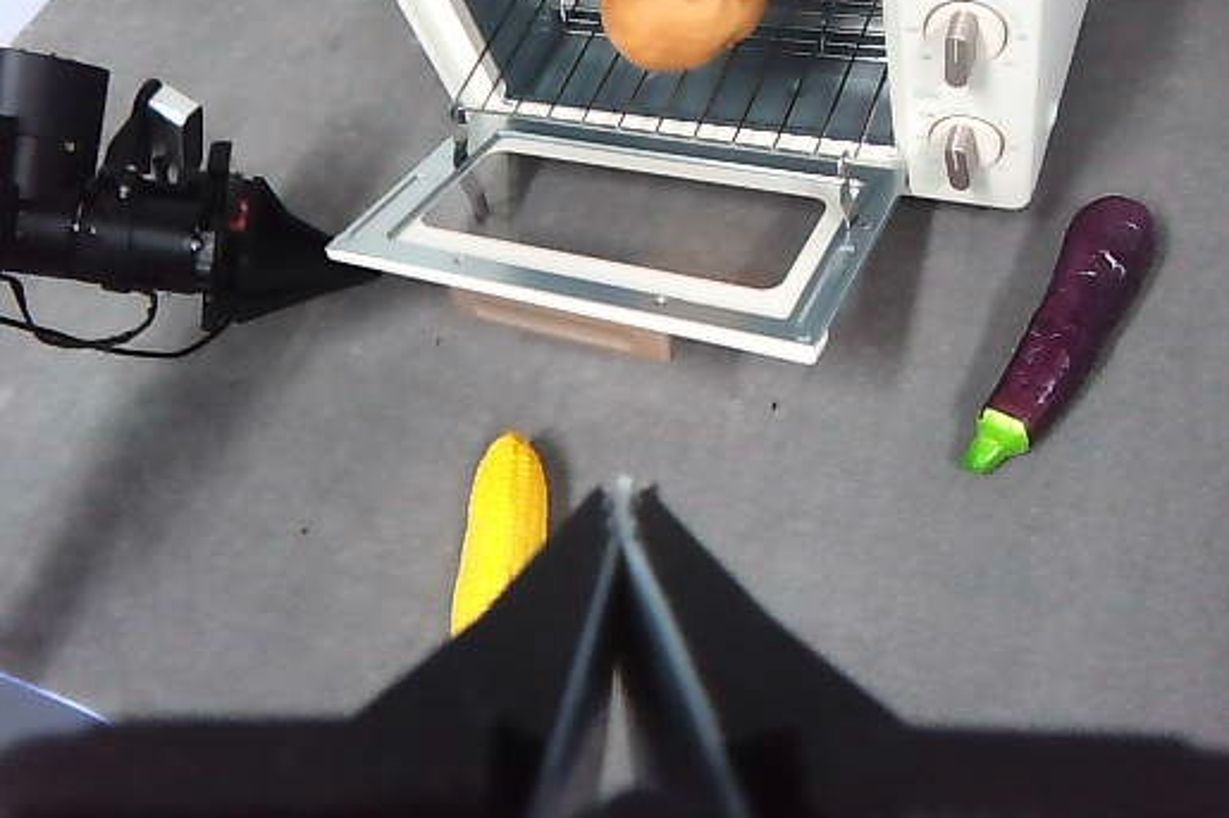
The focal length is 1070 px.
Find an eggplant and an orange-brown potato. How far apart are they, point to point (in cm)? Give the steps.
Eggplant: at (1113, 234), depth ≈ 54.3 cm
Orange-brown potato: at (688, 3), depth ≈ 55.3 cm
Offset in the image plane ≈ 24.4 cm
Depth offset = 55.3 − 54.3 = 1.0 cm
Distance = √(offset in the image plane² + depth offset²) = √(24.4² + 1.0²) = 24.4 cm
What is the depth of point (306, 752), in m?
0.055
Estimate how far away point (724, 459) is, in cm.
57.6
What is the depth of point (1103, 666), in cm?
47.5
